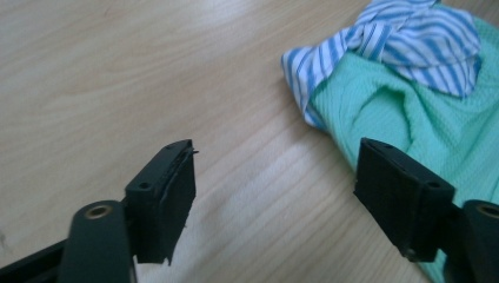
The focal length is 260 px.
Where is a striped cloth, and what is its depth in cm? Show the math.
Pixel: (413, 34)
Edge pixels: (287, 78), (477, 35)
Span in pixels = sqrt((477 - 287)^2 + (78 - 35)^2) = 195 px
Real span: about 12.6 cm
Depth = focal length * real span / span in pixels = 260 * 12.6 / 195 = 16.8 cm
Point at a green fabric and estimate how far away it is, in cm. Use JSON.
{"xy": [373, 105], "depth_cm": 15.7}
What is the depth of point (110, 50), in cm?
18.2
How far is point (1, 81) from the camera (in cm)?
17.1
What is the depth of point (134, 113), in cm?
16.2
